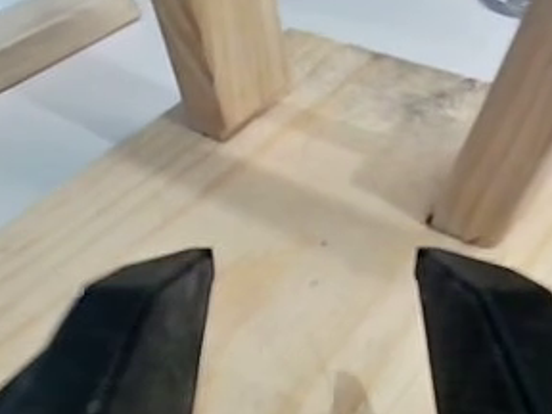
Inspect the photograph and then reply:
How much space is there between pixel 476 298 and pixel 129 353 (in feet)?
0.14

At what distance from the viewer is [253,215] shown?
0.547 ft

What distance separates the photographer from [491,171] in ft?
0.43

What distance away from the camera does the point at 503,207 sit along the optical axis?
0.14m

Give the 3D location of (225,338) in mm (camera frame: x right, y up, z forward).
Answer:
(-12, -31, 137)

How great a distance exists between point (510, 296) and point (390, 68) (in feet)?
0.50

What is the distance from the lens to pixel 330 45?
0.23 metres

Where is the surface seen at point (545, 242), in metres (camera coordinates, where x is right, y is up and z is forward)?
(0.068, -0.009, 0.144)

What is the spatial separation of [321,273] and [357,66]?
9.8 cm

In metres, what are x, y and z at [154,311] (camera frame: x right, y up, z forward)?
(-0.015, -0.013, 0.072)

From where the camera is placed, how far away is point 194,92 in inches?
7.44

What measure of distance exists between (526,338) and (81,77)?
0.27 meters

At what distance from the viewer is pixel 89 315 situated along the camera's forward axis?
0.07 m

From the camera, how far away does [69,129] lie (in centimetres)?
26.2

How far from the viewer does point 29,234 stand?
17.5cm

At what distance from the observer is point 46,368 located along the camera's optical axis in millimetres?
63

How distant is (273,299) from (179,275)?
6.1cm
